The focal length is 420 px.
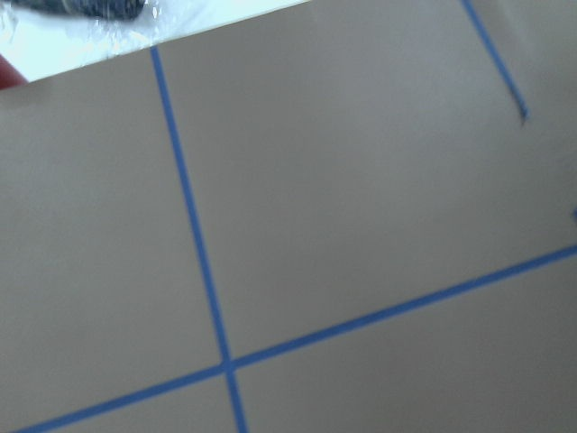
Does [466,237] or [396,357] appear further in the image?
[466,237]

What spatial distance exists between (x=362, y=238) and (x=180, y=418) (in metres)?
0.254

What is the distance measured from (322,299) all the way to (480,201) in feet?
0.655

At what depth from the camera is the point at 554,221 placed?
0.442m

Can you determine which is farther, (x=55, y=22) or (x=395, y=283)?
(x=55, y=22)

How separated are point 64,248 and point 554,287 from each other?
0.515 meters

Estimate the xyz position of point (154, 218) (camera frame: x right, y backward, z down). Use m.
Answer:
(-0.147, -0.459, 0.000)

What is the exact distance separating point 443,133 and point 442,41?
122mm

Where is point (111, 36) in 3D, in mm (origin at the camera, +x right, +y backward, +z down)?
(-262, -618, -270)

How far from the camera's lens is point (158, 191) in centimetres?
46.7

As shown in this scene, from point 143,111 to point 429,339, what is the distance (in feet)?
1.323

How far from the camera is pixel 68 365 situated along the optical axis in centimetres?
42.2

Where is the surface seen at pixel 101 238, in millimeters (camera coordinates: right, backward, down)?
(-203, -455, 21)

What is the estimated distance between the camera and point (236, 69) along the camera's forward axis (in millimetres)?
504

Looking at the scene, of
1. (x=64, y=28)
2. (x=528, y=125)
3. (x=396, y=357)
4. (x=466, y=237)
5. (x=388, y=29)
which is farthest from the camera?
(x=64, y=28)

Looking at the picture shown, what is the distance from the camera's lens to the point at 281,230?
45.0 cm

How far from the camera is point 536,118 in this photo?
474 millimetres

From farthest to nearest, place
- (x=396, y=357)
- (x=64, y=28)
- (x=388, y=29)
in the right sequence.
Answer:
(x=64, y=28) → (x=388, y=29) → (x=396, y=357)

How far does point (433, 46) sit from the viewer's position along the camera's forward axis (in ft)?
1.648

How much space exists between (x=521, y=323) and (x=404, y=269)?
0.125 m

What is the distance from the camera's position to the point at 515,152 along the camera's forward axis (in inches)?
18.26

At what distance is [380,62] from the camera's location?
1.639 feet
